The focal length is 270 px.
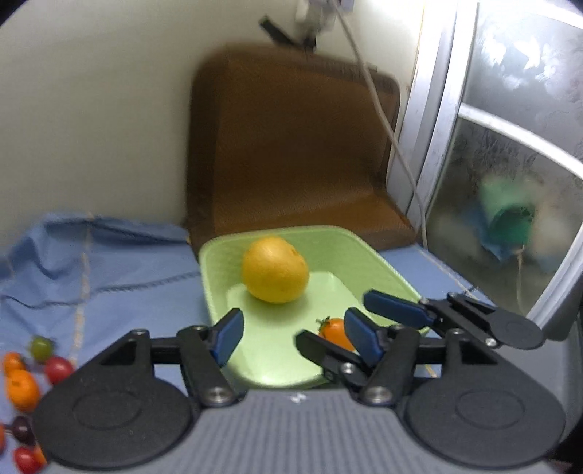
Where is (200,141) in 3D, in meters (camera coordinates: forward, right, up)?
(0.316, -0.126, 0.141)

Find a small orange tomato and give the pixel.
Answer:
(333, 331)

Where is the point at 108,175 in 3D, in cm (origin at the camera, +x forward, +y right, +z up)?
(28.8, -25.4, 10.0)

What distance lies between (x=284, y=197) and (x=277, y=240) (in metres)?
0.179

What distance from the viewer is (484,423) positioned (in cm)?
4.1

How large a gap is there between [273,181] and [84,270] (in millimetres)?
296

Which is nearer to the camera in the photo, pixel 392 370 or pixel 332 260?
pixel 392 370

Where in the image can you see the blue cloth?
(91, 262)

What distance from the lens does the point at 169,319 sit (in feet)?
0.782

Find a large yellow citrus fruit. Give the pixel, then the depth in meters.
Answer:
[275, 269], 0.238 meters

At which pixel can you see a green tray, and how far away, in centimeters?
(382, 262), 26.9 centimeters

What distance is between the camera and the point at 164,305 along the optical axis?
0.829 feet

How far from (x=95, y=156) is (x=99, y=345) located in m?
0.236

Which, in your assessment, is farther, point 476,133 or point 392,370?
point 476,133

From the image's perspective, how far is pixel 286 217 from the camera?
1.386 feet

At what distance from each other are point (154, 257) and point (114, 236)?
3.03 inches

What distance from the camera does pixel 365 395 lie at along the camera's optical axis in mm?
60

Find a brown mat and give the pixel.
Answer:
(291, 146)

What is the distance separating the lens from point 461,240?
1.627ft

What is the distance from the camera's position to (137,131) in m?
0.278

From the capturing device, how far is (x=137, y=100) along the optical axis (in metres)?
0.256

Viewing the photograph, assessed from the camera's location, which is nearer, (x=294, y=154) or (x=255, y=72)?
(x=255, y=72)
